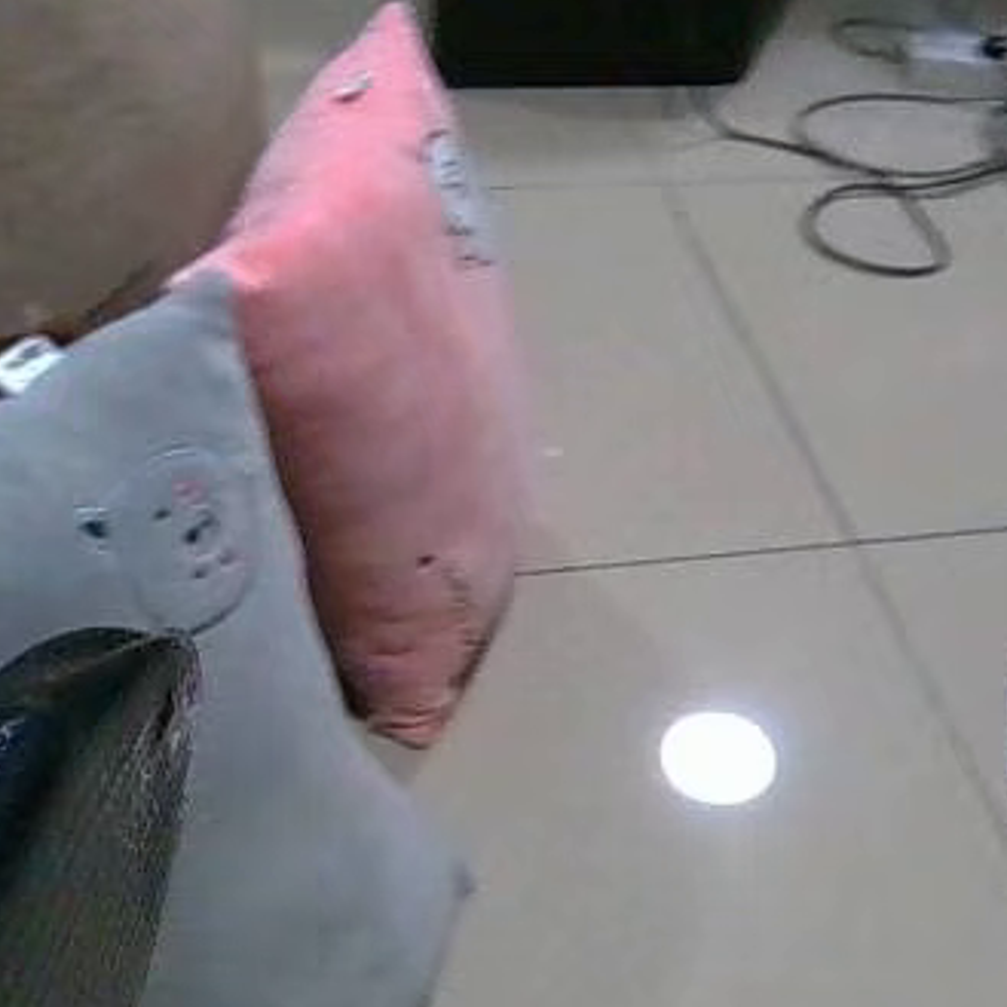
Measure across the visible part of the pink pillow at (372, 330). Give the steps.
Physical size ≈ 34.0 cm
Edges: (297, 111), (482, 650)
Size in pixels = √((482 − 297)² + (650 − 111)²) = 570 px
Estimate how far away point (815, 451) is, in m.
1.03
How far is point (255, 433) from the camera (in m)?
0.53
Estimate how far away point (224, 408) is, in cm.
51.0
